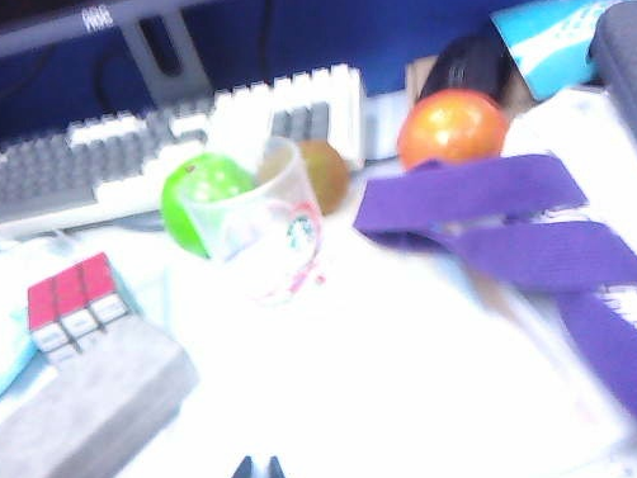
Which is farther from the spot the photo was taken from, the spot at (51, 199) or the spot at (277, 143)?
The spot at (51, 199)
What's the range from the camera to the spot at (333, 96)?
About 52.5 centimeters
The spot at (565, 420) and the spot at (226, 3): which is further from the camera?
The spot at (226, 3)
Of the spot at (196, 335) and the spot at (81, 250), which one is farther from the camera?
The spot at (81, 250)
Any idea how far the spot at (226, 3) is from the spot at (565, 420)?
About 48.2 centimeters
